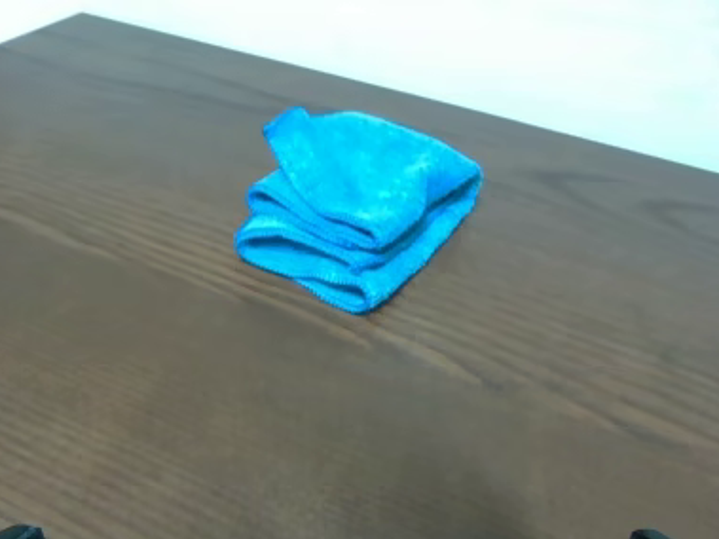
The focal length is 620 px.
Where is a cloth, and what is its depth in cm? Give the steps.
Location: (365, 200)
Endpoints: (274, 173), (439, 246)
Size in the image = √((439 - 274)² + (246 - 173)²) = 180 px
Actual size ≈ 11.4 cm
Distance from the camera = focal length · actual size / size in the image = 620 · 11.4 / 180 = 39.3 cm
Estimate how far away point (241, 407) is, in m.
0.298
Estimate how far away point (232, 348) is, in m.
0.326
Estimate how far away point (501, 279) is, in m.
0.391
